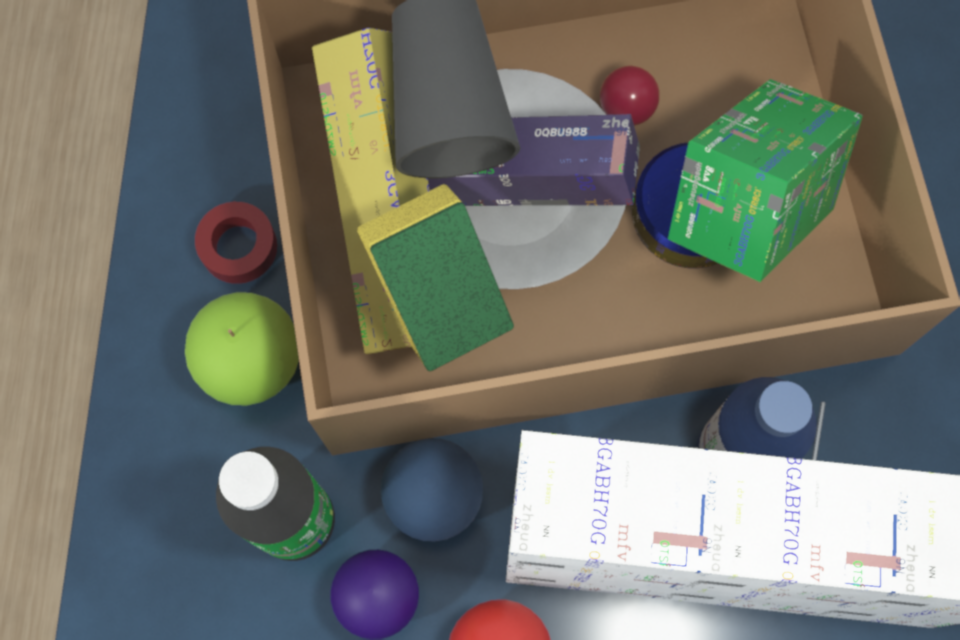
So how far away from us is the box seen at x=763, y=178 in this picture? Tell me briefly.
29.7 in.
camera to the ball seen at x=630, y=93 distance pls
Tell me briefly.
Approximately 35.4 in.
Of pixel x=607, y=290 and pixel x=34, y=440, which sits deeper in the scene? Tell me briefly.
Pixel x=34, y=440, I'd say.
